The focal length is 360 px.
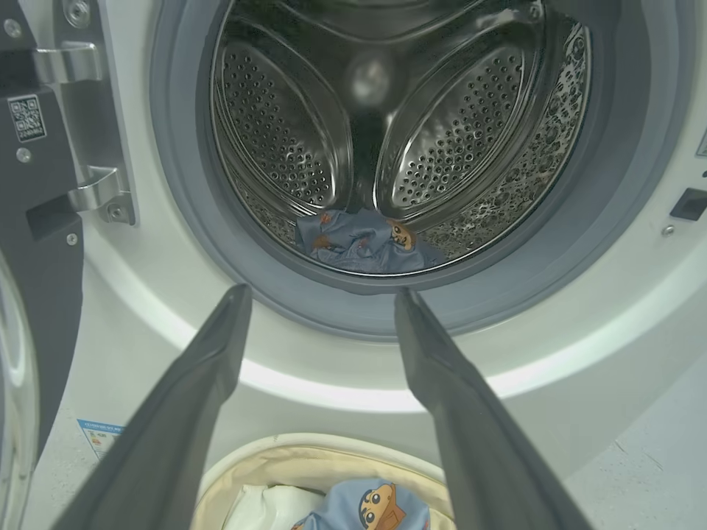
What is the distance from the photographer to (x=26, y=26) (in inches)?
6.03

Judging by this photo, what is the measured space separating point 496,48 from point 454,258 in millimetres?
329

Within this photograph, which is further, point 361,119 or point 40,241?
point 361,119

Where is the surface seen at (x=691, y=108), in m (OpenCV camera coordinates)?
(0.205, -0.095, 0.221)

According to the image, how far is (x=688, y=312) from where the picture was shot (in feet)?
0.968

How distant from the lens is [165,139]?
0.729ft

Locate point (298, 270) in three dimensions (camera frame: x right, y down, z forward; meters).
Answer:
(-0.052, 0.005, 0.344)

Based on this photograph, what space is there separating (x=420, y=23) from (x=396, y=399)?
46.1 cm

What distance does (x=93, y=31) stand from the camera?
0.183m

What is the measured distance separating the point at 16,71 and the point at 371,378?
0.343m

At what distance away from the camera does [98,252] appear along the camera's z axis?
10.37 inches

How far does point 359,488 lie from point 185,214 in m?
0.297

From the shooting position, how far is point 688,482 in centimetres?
63.6

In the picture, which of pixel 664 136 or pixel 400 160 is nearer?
pixel 664 136

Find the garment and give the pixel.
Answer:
(364, 243)

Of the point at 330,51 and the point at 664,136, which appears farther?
the point at 330,51

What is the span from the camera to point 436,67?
0.505 m

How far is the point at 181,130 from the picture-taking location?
22.2 cm
